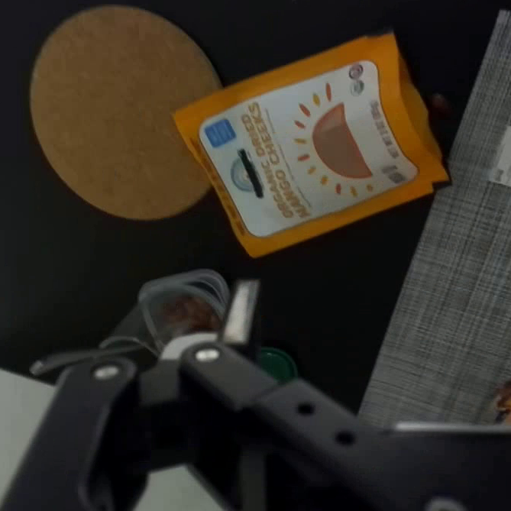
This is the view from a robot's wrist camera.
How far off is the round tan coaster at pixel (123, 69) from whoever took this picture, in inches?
18.0 in.
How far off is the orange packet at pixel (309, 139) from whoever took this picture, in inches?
16.6 in.
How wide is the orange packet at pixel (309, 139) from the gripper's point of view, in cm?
18.4 cm.
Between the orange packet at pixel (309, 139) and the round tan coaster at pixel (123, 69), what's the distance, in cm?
16.8 cm.
